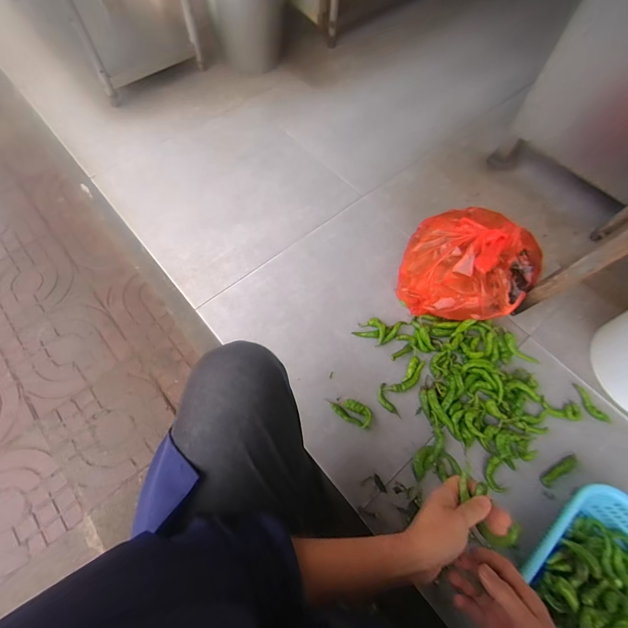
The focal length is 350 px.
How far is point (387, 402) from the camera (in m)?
0.785
